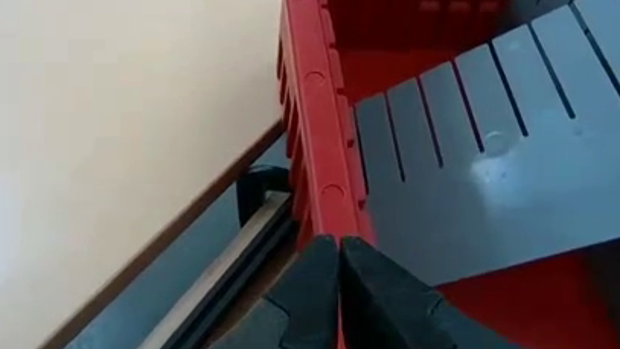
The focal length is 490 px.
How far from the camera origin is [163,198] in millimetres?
404

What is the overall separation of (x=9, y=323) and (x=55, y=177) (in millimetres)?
125

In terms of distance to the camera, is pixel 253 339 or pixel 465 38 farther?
pixel 465 38

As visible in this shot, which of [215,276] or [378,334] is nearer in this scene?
[378,334]

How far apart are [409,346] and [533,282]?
371 millimetres

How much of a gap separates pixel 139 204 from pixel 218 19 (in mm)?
249

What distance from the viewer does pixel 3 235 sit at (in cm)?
37.7

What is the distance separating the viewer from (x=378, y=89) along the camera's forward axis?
48.7 cm

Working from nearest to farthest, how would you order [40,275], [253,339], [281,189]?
[253,339]
[40,275]
[281,189]

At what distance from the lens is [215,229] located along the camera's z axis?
0.45 m

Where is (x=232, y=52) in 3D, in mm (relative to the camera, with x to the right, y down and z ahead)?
(-81, -127, 512)

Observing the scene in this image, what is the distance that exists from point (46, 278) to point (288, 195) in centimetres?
20.3

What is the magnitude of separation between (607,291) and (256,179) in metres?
0.29

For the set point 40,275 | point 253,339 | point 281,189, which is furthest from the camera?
point 281,189

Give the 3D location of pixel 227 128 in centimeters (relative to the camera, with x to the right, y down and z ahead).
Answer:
(-7.6, -4.2, 45.0)

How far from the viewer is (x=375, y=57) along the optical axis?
0.51 metres

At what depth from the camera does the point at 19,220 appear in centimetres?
38.6

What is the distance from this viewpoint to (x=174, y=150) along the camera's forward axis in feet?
1.42

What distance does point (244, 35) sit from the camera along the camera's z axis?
0.53m

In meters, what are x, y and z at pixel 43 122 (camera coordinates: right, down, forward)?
(-0.246, -0.048, 0.445)

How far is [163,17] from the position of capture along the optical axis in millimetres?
543

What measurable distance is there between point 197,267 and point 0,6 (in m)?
0.39
